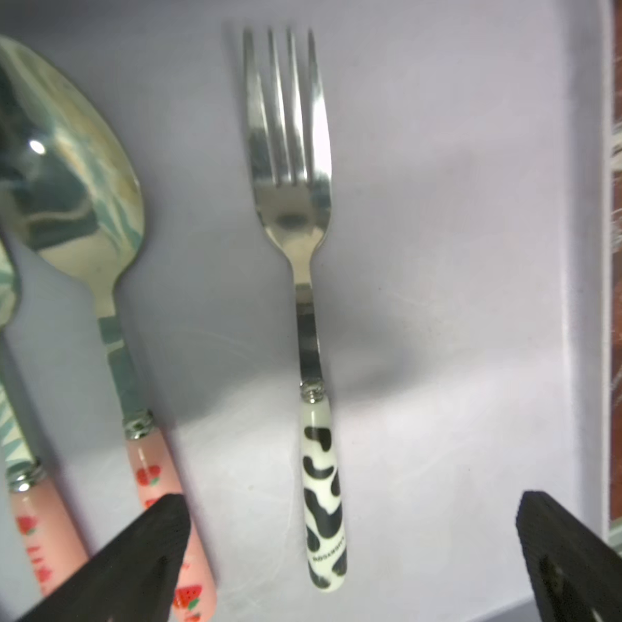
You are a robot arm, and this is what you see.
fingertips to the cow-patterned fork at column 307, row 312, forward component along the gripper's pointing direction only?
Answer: 4.2cm.
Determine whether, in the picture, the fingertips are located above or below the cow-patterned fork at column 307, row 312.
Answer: Below.
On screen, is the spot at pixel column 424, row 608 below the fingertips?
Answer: Yes.
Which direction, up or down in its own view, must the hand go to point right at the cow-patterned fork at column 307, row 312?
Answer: Up.
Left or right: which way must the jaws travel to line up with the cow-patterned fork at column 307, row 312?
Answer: Left.
